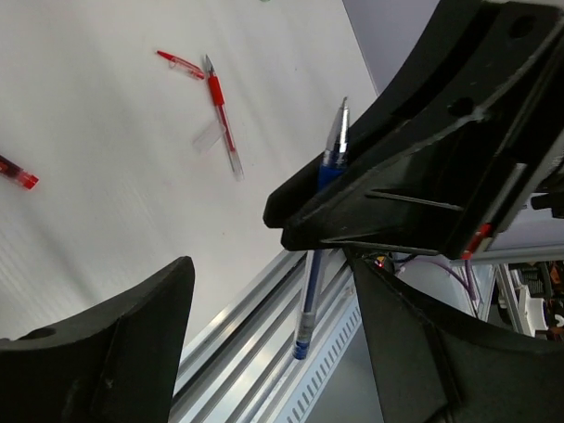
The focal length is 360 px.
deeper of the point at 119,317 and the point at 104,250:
point at 104,250
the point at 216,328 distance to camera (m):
0.337
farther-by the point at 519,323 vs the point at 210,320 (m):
0.916
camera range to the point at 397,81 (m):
0.157
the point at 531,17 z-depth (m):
0.126
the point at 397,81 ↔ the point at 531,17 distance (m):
0.049
